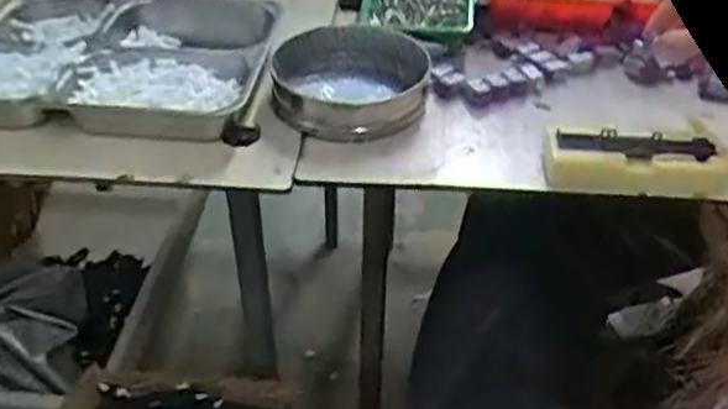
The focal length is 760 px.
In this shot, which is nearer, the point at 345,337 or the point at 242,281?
the point at 242,281

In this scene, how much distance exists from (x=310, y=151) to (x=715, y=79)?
1.249ft

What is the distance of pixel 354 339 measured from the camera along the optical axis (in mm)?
1452

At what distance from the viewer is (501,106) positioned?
2.209ft

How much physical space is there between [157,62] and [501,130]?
322mm

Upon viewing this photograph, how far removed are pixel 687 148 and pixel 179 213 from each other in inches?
44.03

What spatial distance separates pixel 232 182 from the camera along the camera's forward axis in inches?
23.76

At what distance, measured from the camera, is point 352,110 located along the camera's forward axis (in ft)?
2.00

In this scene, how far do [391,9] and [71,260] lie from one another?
102.8cm

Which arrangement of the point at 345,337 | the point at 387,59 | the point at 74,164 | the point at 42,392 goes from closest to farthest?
the point at 74,164, the point at 387,59, the point at 42,392, the point at 345,337

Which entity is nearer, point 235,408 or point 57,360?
point 235,408

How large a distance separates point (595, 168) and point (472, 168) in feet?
0.31

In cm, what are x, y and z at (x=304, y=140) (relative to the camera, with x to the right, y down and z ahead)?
(-5.0, -5.4, 63.1)

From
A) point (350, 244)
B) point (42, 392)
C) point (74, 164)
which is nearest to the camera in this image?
point (74, 164)

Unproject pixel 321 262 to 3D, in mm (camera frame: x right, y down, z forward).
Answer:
(-88, 122, 1591)

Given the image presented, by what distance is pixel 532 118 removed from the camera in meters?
0.67

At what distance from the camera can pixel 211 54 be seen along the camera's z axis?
71.3 cm

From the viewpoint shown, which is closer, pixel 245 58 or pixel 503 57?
pixel 245 58

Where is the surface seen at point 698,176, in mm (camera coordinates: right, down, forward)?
(256, -22, 578)

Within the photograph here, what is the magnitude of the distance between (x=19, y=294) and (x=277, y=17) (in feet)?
2.40

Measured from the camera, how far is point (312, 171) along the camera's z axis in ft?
1.98

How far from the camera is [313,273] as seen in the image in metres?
1.56

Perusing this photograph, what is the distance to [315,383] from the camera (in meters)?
1.36
